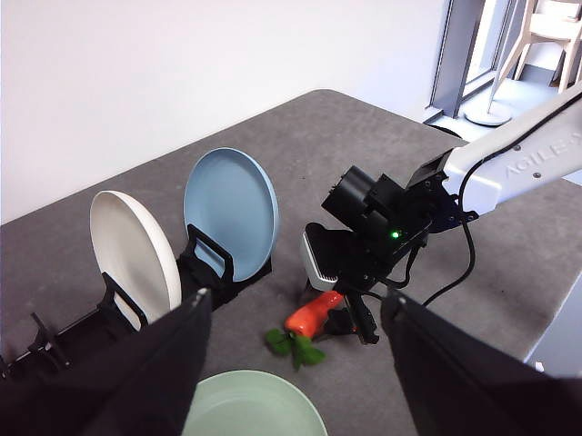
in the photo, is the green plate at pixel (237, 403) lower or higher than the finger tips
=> lower
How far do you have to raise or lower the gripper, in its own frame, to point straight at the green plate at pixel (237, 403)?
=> down by 31.3 cm
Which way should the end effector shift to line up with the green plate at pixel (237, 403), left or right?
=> left
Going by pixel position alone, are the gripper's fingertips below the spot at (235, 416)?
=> no
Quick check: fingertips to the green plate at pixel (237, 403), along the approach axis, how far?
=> 27.6 cm
